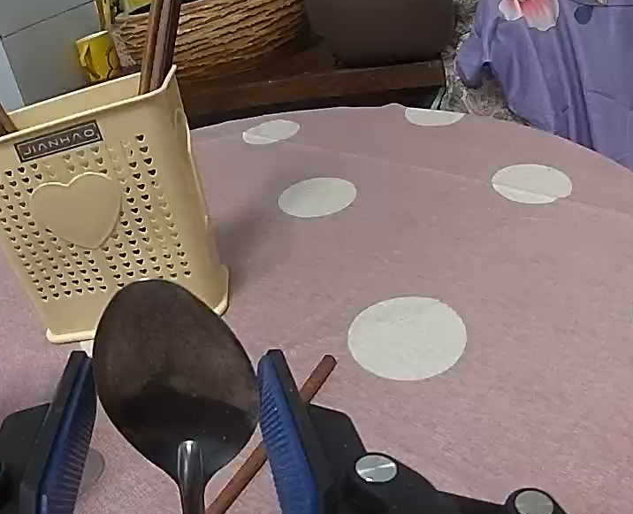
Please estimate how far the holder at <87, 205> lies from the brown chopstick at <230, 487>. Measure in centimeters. 17.6 centimeters
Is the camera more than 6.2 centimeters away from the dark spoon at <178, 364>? yes
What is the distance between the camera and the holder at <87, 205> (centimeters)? 29.3 centimeters
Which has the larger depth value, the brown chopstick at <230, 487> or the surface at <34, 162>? the surface at <34, 162>
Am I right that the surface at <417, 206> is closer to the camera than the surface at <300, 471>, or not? no
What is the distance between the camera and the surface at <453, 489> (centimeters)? 22.0 centimeters
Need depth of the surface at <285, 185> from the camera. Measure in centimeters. 49.7 centimeters
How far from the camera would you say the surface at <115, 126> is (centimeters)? 26.9 centimeters
